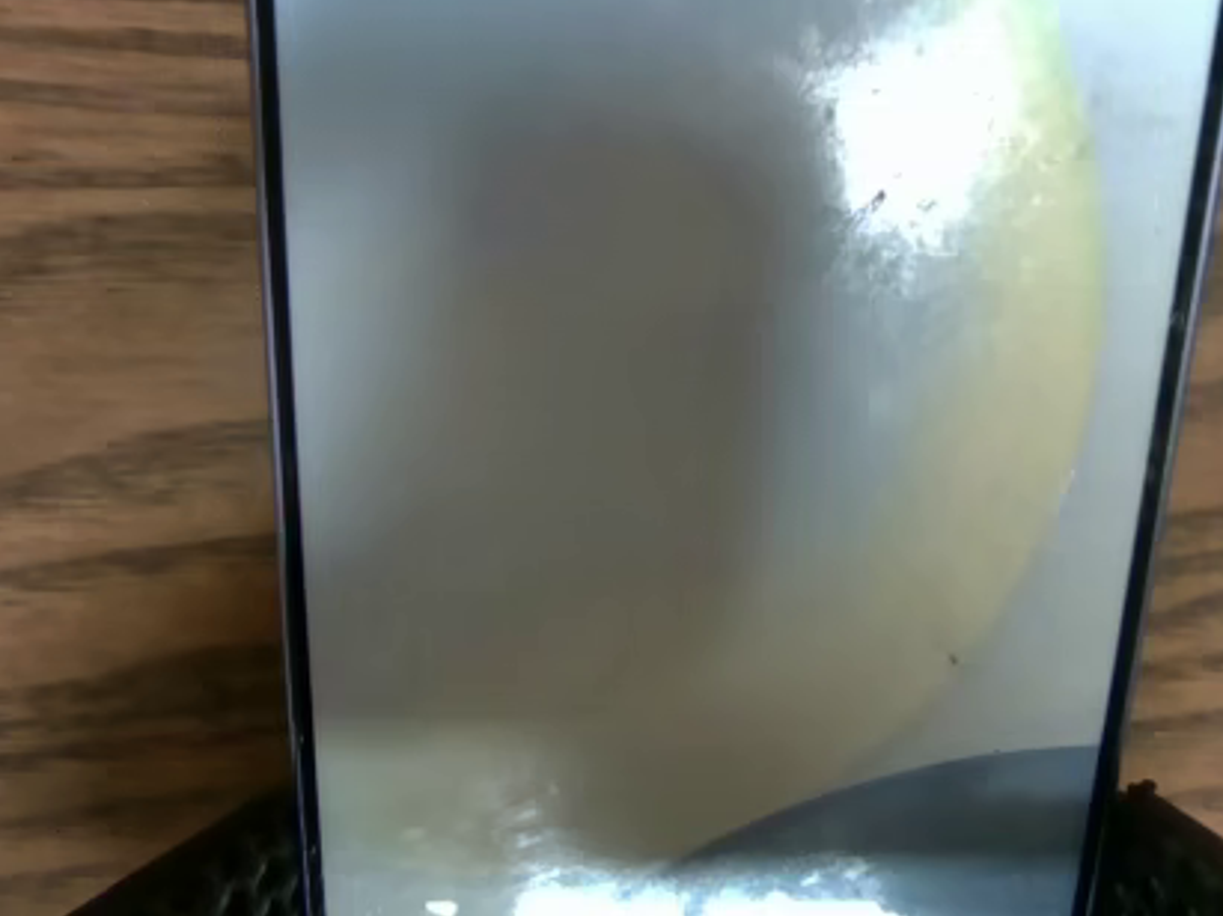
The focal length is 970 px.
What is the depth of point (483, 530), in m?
0.078
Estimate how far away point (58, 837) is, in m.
0.097
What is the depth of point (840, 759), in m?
0.083
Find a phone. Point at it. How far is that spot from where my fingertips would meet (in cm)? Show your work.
Where the fingertips would meet: pixel (671, 849), depth ≈ 9.5 cm
Phone: pixel (709, 477), depth ≈ 7.7 cm
Forward = object depth - fingertip depth = 7.7 - 9.5 = -1.8 cm
Right of the fingertips ≈ 0.3 cm
Down from the fingertips ≈ -3.6 cm
Straight-line distance = sqrt(forward^2 + right^2 + down^2) = sqrt((-1.8)^2 + 0.3^2 + (-3.6)^2) = 4.0 cm
